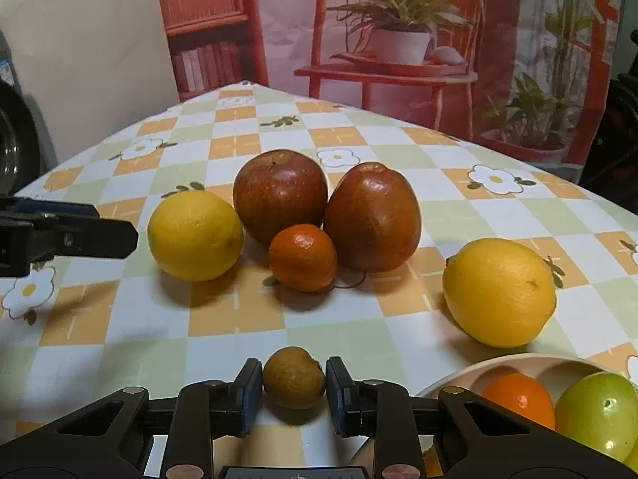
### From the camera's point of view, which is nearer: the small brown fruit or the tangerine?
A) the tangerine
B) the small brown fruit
B

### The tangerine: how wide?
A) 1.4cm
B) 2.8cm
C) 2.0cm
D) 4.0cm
D

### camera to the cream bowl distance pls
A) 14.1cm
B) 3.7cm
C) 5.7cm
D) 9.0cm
A

